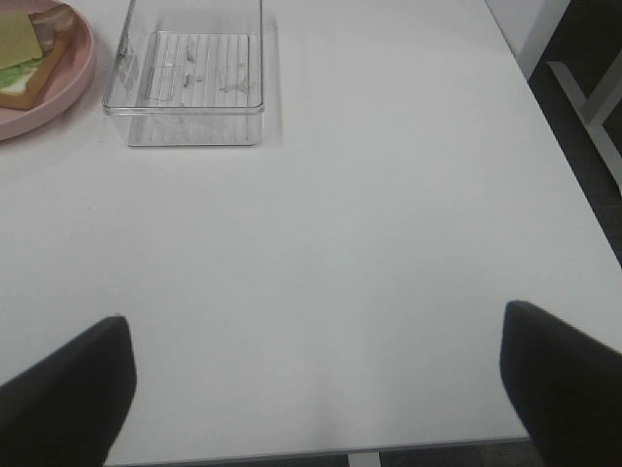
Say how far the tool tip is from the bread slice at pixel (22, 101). The distance from the fingertips to the bread slice at pixel (22, 101) is 0.435 metres.
